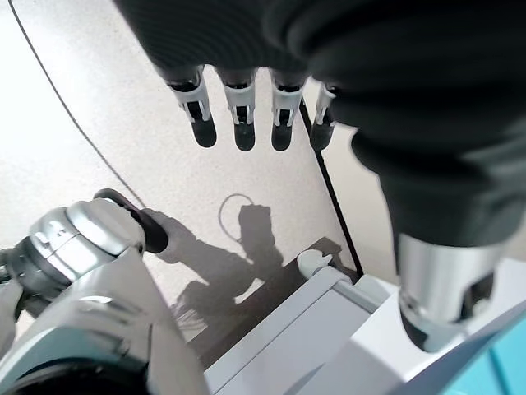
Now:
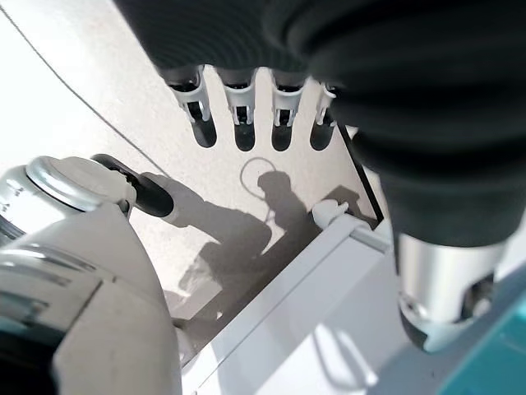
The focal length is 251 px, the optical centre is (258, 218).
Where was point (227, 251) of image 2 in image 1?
[212, 291]
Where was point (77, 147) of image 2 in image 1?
[85, 181]
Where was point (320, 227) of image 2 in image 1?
[305, 276]
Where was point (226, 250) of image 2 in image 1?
[211, 290]
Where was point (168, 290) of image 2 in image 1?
hidden
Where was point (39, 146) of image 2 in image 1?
[49, 176]
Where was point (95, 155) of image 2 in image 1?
[102, 190]
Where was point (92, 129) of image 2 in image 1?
[103, 166]
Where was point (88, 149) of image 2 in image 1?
[96, 183]
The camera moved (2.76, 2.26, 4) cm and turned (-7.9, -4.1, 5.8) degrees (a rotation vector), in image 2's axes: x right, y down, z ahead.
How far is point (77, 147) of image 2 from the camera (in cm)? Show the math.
In image 1: (85, 181)
Lens distortion: small
Corrected for the turn = (85, 181) rotated by (7.9, 4.1, -5.8) degrees = (102, 164)
Parallax in x = 102 - 77 = 25 px
Pixels from centre = 102 - 258 = -156 px
Depth = (focal length · move right - pixels from centre · move ahead) / parallax = (251 · 2.76 - (-156) · 4) / 25 = (692.76 - (-624)) / 25 = 1316.76 / 25 = 52.7 cm
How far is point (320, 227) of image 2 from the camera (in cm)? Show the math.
In image 1: (305, 276)
Lens distortion: small
Corrected for the turn = (305, 276) rotated by (7.9, 4.1, -5.8) degrees = (327, 235)
Parallax in y = 235 - 227 = 8 px, too small to triangulate
Estimated depth ≈ 76.2 cm
